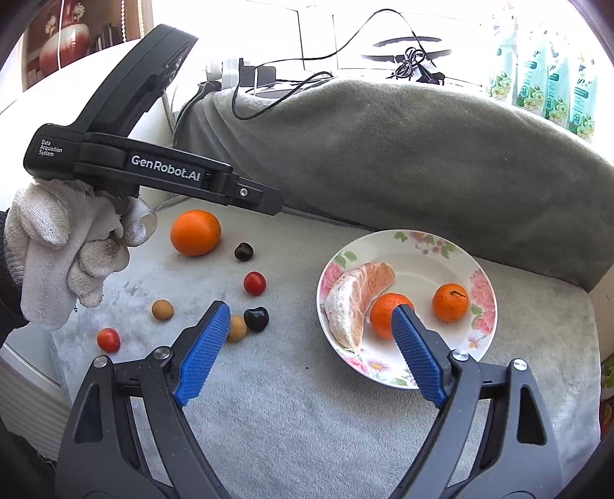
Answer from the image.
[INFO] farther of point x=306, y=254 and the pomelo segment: point x=306, y=254
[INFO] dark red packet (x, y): not in view
